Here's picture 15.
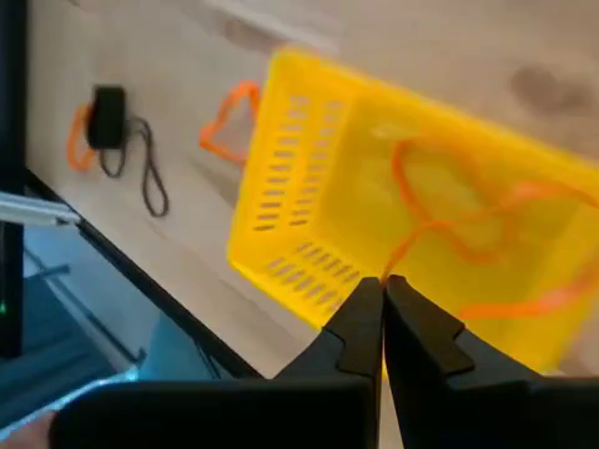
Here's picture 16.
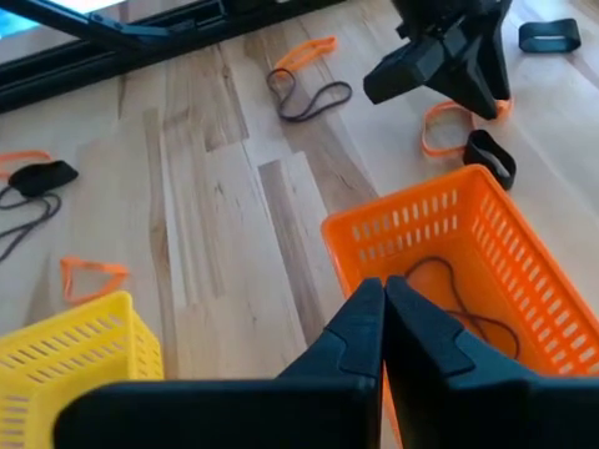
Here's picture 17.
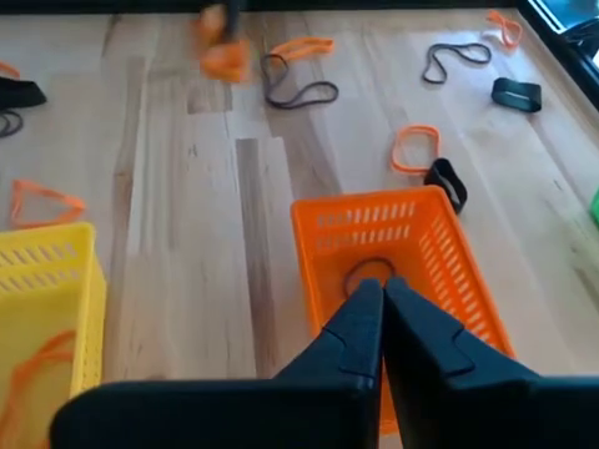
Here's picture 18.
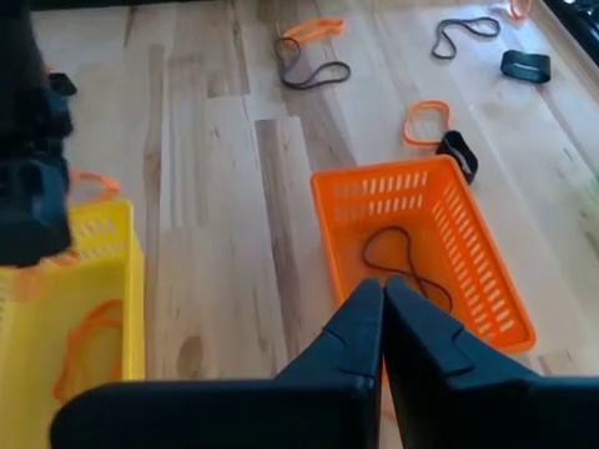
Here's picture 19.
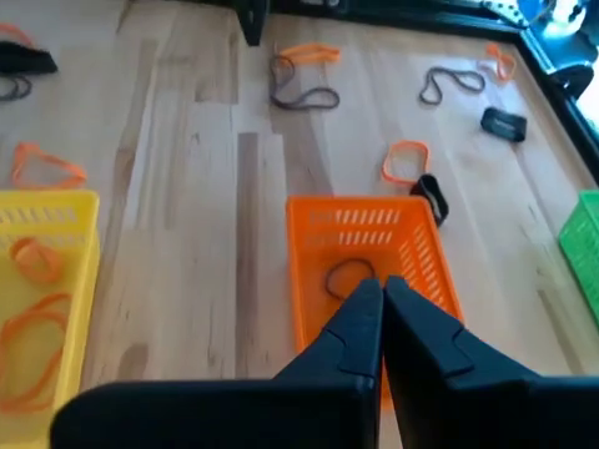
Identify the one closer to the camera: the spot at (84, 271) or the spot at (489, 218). The spot at (84, 271).
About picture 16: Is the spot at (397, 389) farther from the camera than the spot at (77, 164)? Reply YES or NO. NO.
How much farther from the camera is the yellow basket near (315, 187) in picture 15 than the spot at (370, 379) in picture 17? 179mm.
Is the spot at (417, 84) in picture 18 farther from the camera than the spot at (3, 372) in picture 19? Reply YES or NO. YES.
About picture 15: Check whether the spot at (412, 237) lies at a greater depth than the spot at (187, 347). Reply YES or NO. NO.
